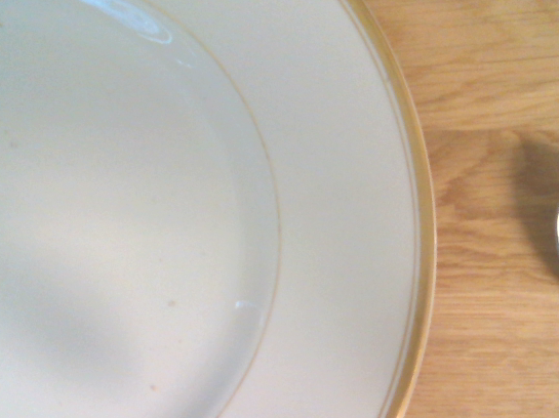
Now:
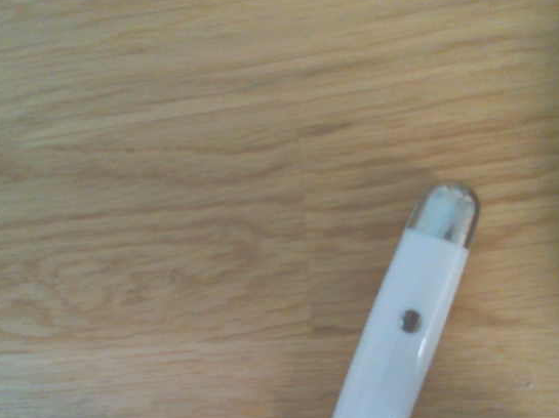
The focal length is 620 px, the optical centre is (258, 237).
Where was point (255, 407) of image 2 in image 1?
out of view
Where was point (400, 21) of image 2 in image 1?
out of view
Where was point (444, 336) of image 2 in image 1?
out of view
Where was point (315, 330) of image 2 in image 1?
out of view
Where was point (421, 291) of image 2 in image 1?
out of view
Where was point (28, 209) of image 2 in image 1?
out of view
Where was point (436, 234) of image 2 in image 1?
out of view
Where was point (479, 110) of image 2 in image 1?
out of view
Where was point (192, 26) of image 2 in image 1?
out of view
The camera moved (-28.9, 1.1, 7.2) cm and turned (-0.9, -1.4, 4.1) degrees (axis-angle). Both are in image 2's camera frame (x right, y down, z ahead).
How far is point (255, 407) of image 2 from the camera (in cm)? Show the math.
In image 1: out of view, so can't triangulate
Estimated depth ≈ 14.7 cm
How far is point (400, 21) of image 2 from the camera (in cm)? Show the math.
In image 1: out of view, so can't triangulate
Estimated depth ≈ 14.8 cm
